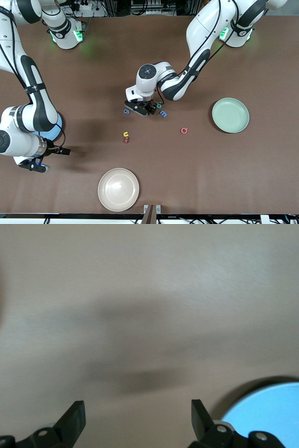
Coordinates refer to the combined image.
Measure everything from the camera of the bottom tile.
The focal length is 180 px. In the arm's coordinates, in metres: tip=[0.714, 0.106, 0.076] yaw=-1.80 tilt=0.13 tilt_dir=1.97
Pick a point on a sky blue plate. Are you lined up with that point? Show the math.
Sky blue plate: pixel (268, 411)
Where the gripper would land: (148, 369)
Offset right in the image ≈ 0.160 m
Offset up in the image ≈ -0.055 m
Image right, in the arm's axes = (cos(yaw), sin(yaw)) = (cos(-1.80), sin(-1.80)) = (-0.227, -0.974)
Image up, in the arm's axes = (-sin(yaw), cos(yaw)) = (0.974, -0.227)
Move = offset right × image right + offset up × image up = 0.160 × (-0.227, -0.974) + (-0.055) × (0.974, -0.227) = (-0.090, -0.143) m
New position = tip + move = (0.714, 0.106) + (-0.090, -0.143) = (0.624, -0.037) m
Distance to move = √((-0.090)² + (-0.143)²) = 0.169 m
Lined up (within 0.02 m)? 0.169 ≥ 0.02, so no
